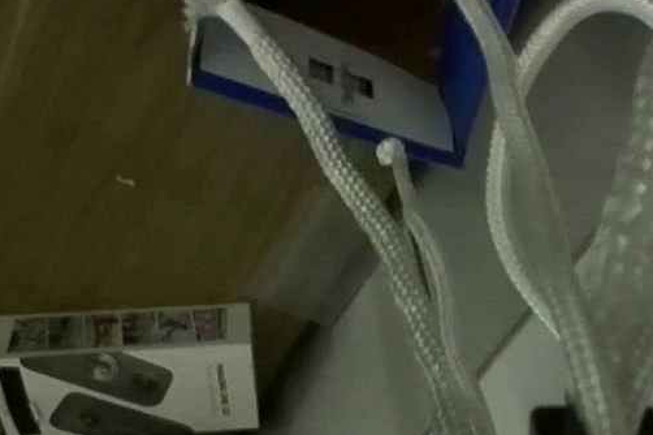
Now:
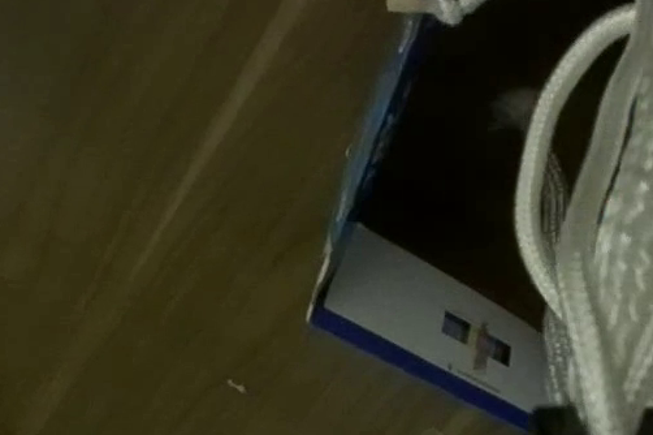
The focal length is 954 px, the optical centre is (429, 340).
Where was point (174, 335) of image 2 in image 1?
[54, 142]
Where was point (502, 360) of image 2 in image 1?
[367, 93]
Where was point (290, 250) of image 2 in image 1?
[147, 38]
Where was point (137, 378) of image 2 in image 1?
[27, 192]
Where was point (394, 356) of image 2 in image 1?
[273, 102]
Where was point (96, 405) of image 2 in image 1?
out of view
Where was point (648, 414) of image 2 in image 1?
on the gripper
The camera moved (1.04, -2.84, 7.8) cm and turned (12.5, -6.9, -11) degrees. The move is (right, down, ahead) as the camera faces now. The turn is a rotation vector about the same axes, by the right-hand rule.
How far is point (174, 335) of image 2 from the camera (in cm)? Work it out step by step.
Same point in image 1: (54, 142)
Lens distortion: small
With the camera's turn undone = (54, 142) rotated by (-12.5, 6.9, 11) degrees = (211, 302)
Disparity in x = 211 − 174 = 37 px
Pixels from centre = 211 − 429 = -218 px
Depth = (focal length × move right − pixels from centre × move ahead) / disparity = (954 × 1.04 − (-218) × 7.8) / 37 = (992.16 − (-1700.4)) / 37 = 2692.56 / 37 = 72.8 cm
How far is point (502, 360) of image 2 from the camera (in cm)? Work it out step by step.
Same point in image 1: (367, 93)
Lens distortion: small
With the camera's turn undone = (367, 93) rotated by (-12.5, 6.9, 11) degrees = (509, 309)
Disparity in y = 309 − 360 = -51 px
Pixels from centre = 309 − 340 = -31 px
Depth = (focal length × move down − pixels from centre × move ahead) / disparity = (954 × (-2.84) − (-31) × 7.8) / (-51) = (-2709.36 − (-241.8)) / (-51) = -2467.56 / (-51) = 48.4 cm
